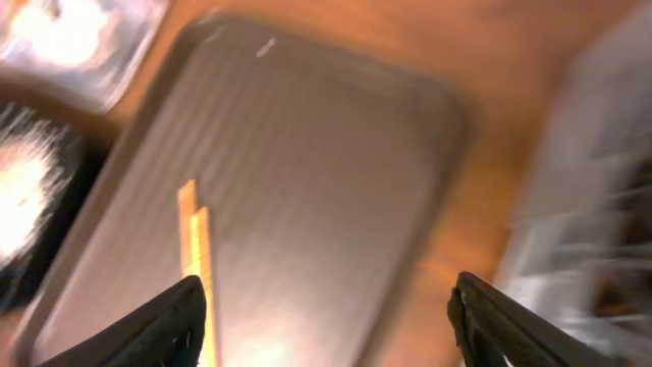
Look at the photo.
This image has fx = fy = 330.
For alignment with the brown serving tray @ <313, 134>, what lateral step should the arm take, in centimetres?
Left by 1.0 centimetres
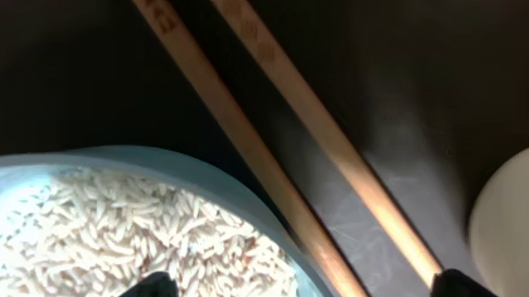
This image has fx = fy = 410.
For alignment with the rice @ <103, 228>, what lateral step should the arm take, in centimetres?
Left by 5.7 centimetres
